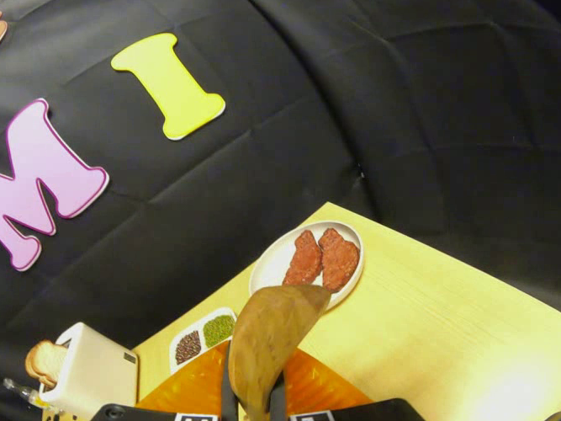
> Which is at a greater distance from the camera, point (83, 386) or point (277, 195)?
point (277, 195)
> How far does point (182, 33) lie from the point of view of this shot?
52.6 centimetres
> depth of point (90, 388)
26.0 centimetres
